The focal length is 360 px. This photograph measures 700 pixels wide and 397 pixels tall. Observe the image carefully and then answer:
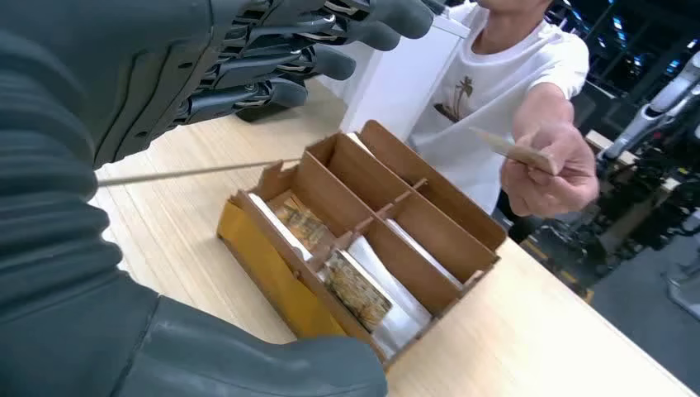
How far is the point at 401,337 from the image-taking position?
0.900ft
